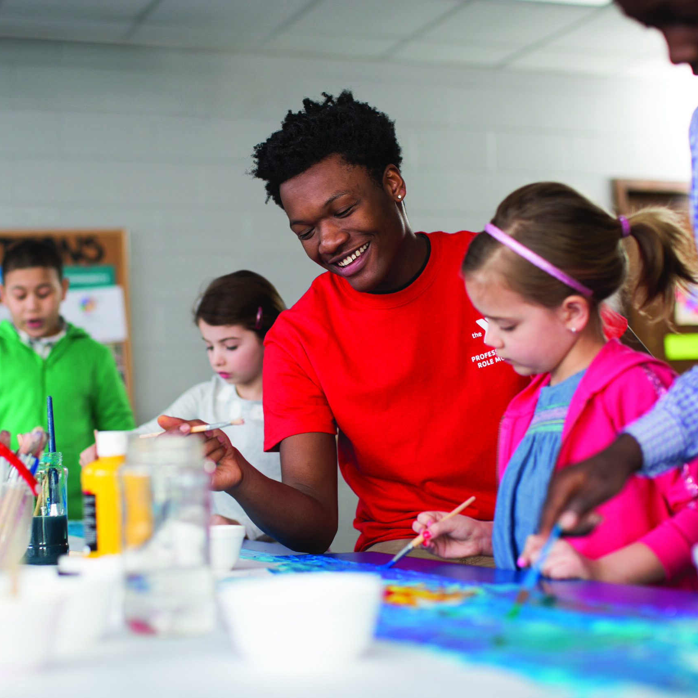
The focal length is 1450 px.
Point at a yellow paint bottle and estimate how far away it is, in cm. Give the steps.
Pixel: (103, 494)
Opposite edges: (99, 556), (108, 431)
Apparent size = sqrt((108 - 99)^2 + (556 - 431)^2) = 125 px
Real size: about 13.5 cm
Depth = focal length * real size / apparent size = 1450 * 13.5 / 125 = 156.6 cm
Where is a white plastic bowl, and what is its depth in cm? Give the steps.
Pixel: (302, 618)
Opposite edges: (227, 623), (378, 614)
Apparent size = sqrt((378 - 227)^2 + (623 - 614)^2) = 151 px
Real size: about 12.2 cm
Depth = focal length * real size / apparent size = 1450 * 12.2 / 151 = 117.2 cm
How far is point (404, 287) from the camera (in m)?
2.202
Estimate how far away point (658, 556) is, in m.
1.579
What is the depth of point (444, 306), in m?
2.172
